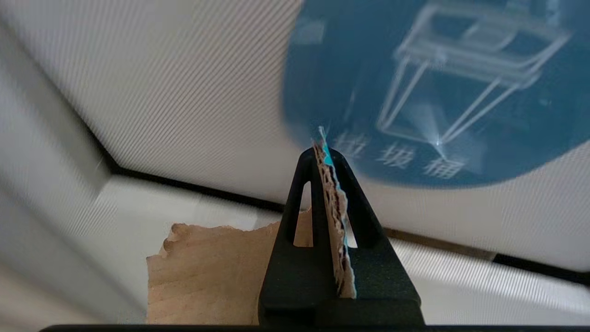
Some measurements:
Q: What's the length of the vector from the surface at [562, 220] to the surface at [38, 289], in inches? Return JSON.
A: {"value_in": 14.7}
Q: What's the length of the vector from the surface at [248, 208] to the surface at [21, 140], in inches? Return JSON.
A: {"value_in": 4.5}
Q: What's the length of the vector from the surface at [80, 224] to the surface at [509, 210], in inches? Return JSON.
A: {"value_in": 10.1}
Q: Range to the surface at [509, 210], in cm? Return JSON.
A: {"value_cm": 13.9}
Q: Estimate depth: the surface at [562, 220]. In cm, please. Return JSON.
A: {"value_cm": 13.7}
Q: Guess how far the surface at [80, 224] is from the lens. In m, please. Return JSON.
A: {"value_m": 0.203}
